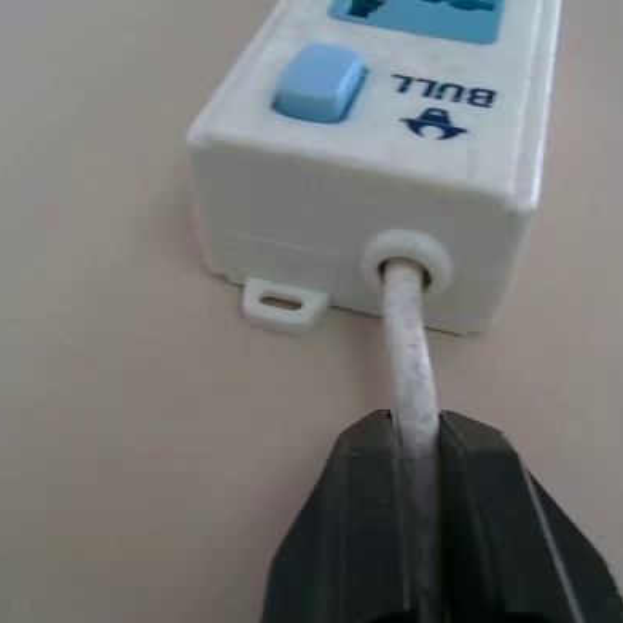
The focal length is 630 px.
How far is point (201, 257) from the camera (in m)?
0.129
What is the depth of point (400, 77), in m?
0.111
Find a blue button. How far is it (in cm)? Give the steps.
Location: (319, 82)
Endpoints: (283, 70), (356, 97)
Size in the image = √((356 − 283)² + (97 − 70)²) = 78 px
Physical size ≈ 1.3 cm
Distance from the camera = focal length × physical size / size in the image = 630 × 1.3 / 78 = 10.5 cm
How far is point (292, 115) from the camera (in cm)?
10.3
